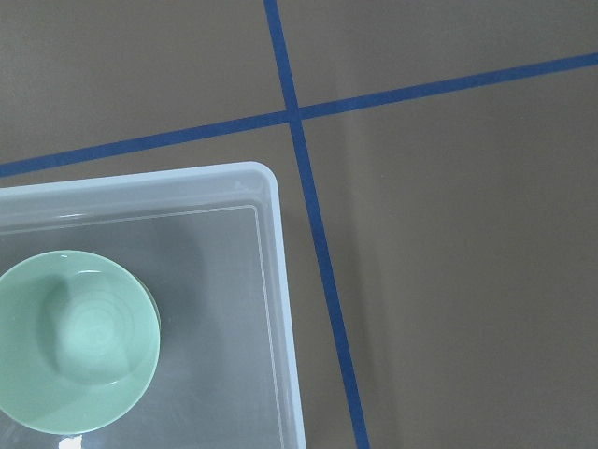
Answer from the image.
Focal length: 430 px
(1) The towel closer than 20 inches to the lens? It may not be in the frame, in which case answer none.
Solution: none
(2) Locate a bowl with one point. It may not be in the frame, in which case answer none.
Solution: (76, 342)
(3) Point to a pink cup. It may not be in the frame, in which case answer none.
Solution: none
